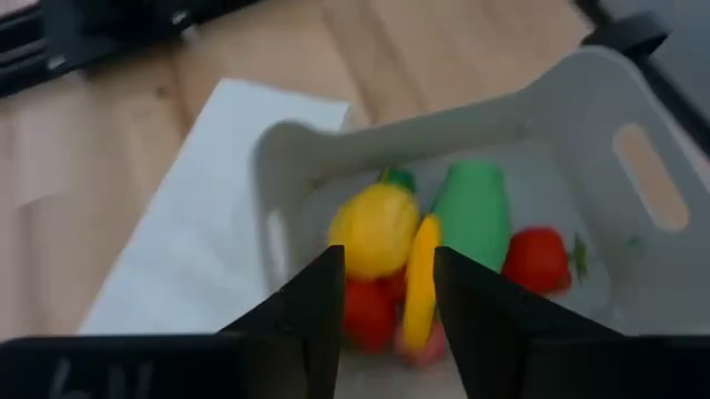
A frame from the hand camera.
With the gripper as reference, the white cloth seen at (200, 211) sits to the left.
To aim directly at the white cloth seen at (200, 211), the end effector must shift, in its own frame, down.
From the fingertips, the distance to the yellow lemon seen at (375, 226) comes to 8.0 cm.
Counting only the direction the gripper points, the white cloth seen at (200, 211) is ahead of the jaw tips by 13.6 cm.
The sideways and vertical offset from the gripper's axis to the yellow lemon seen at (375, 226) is 0.1 cm left and 2.1 cm down.
